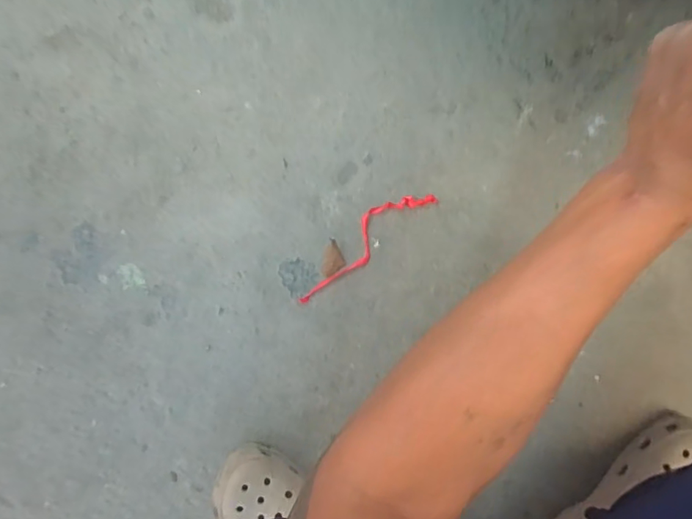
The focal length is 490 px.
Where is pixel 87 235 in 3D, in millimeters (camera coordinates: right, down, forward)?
(-317, -30, 577)

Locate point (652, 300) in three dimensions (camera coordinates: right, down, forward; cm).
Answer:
(38.3, 5.1, 63.4)

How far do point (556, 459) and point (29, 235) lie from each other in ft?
2.31

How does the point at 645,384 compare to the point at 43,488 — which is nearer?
the point at 43,488

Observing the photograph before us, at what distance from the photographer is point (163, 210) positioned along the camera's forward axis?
1.934 feet

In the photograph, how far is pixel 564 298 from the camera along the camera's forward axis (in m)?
0.28

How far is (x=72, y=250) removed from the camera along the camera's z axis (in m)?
0.57

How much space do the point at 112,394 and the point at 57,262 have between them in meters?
0.17

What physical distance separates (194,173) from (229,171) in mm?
44

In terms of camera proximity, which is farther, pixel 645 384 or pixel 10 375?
pixel 645 384

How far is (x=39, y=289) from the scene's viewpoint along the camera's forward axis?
1.885 feet

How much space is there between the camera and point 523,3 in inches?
24.48

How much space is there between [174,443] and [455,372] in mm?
436

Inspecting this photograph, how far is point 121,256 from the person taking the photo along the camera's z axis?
1.899 feet

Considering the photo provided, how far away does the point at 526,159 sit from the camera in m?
0.62

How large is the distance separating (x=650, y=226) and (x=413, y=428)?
16.7cm

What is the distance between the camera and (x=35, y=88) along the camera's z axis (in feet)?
1.90

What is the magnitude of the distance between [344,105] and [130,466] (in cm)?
50.5

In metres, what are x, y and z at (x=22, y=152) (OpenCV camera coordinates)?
(-0.394, -0.130, 0.571)

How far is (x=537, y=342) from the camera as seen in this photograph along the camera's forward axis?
0.893ft
